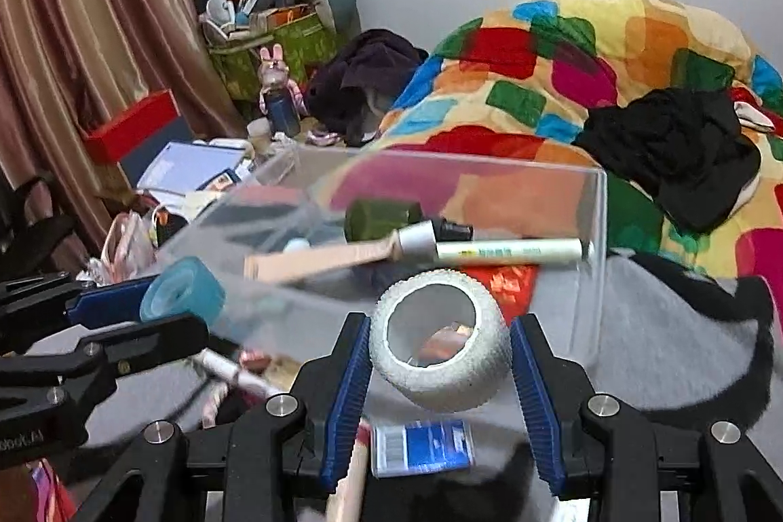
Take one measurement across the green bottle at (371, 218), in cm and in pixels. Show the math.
Real span ≈ 6.1 cm
Edge pixels: (343, 221), (422, 215)
Span in the image = √((422 - 343)² + (221 - 215)²) = 79 px
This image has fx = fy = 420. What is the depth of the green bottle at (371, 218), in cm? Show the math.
Depth = focal length × real span / span in the image = 420 × 6.1 / 79 = 32.4 cm
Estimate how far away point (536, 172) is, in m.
0.28
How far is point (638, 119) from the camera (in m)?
0.61
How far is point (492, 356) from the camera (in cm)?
10.4
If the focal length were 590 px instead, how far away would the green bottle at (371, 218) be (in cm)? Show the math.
Depth = focal length × real span / span in the image = 590 × 6.1 / 79 = 45.6 cm
